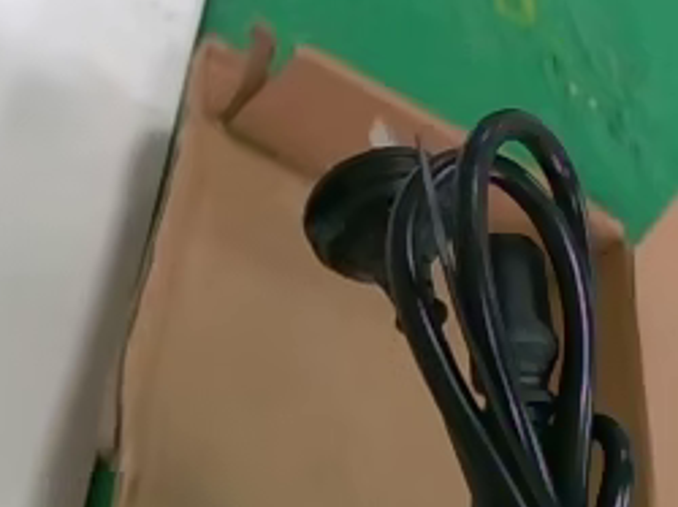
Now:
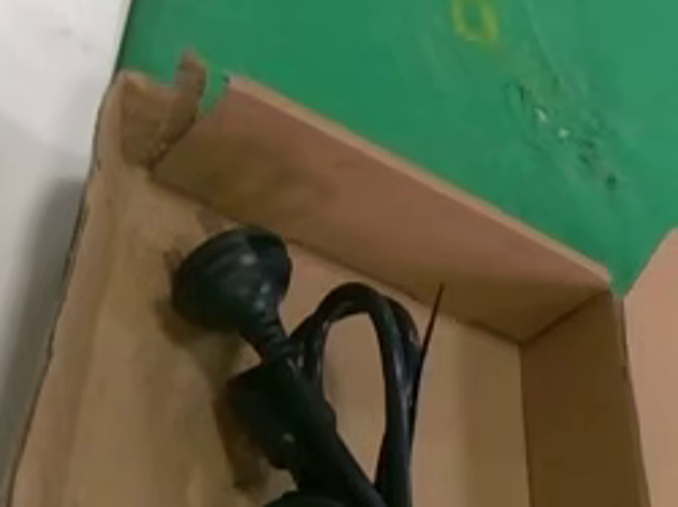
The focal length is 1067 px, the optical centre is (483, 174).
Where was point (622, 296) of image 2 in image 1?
[633, 247]
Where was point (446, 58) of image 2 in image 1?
[486, 33]
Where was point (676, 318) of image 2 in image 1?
out of view
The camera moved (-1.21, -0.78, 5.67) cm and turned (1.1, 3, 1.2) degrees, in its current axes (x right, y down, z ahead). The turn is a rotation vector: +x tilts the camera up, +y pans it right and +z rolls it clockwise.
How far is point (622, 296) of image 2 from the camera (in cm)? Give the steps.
In image 1: (633, 247)
Lens distortion: small
Without the rotation = (633, 247) rotated by (-1.1, -3, -1.2) degrees = (578, 265)
Shift in x = 578 - 622 = -44 px
Pixels from centre = 578 - 483 = 95 px
Depth = (focal length * move right - pixels from centre * move ahead) / shift = (1067 * (-1.21) - 95 * 5.67) / (-44) = (-1291.07 - 538.65) / (-44) = -1829.72 / (-44) = 41.6 cm
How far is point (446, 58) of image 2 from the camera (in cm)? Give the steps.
In image 1: (486, 33)
Lens distortion: small
Without the rotation = (486, 33) rotated by (-1.1, -3, -1.2) degrees = (427, 54)
Shift in x = 427 - 446 = -19 px
Pixels from centre = 427 - 483 = -56 px
Depth = (focal length * move right - pixels from centre * move ahead) / shift = (1067 * (-1.21) - (-56) * 5.67) / (-19) = (-1291.07 - (-317.52)) / (-19) = -973.55 / (-19) = 51.2 cm
